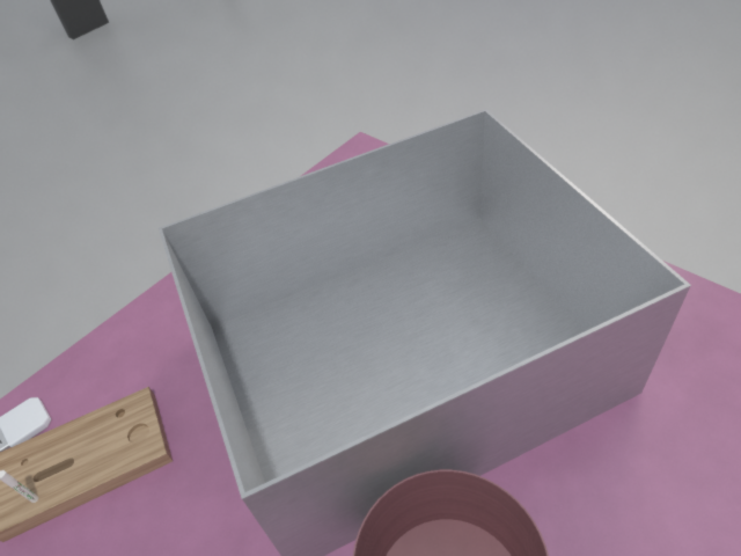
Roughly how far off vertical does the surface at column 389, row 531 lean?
7°.
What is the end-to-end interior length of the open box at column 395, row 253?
32cm.
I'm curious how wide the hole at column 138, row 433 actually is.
2cm.
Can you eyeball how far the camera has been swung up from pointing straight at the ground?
42°.
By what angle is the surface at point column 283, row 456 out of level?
0°.
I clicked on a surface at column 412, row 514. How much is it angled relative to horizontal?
83°.
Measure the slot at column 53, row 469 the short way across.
1cm.
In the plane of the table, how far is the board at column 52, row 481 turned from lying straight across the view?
26°.
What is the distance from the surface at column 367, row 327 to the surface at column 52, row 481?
31cm.
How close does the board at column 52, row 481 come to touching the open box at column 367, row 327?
7cm.
